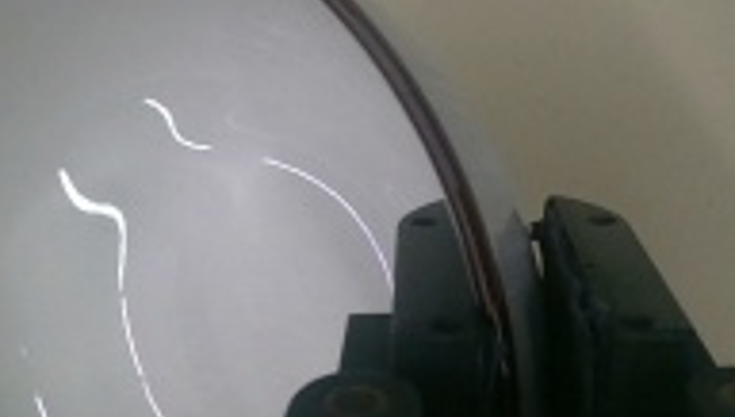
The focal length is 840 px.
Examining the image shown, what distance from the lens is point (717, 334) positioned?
6.51 inches

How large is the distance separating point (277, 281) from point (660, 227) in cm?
7.8

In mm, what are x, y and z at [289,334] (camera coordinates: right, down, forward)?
(-15, 24, 162)

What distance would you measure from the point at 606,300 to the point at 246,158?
0.276 feet

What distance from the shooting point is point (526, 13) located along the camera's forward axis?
0.173 meters

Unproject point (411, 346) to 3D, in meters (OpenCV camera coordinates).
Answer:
(0.004, 0.012, 0.074)

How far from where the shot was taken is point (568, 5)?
0.561 feet

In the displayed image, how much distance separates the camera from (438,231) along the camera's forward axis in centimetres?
9.5

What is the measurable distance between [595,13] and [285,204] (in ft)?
0.249

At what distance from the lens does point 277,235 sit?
0.155 meters

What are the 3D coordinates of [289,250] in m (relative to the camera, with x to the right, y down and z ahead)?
(-0.014, 0.008, 0.155)

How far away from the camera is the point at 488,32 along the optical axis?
0.575 feet

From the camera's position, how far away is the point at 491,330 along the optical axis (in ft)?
0.254

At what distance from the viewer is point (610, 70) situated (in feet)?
0.556

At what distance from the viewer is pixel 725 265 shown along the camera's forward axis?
0.541ft
